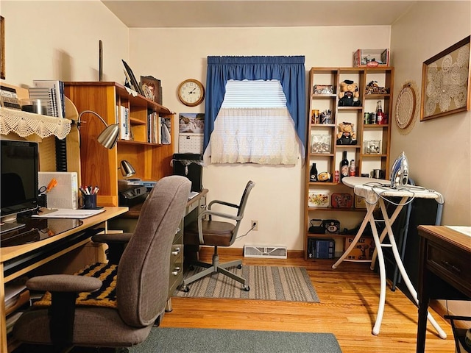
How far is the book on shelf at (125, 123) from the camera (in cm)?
229.3
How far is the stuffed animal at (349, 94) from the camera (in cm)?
306.1
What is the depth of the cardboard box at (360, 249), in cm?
307.2
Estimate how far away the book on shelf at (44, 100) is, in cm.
178.4
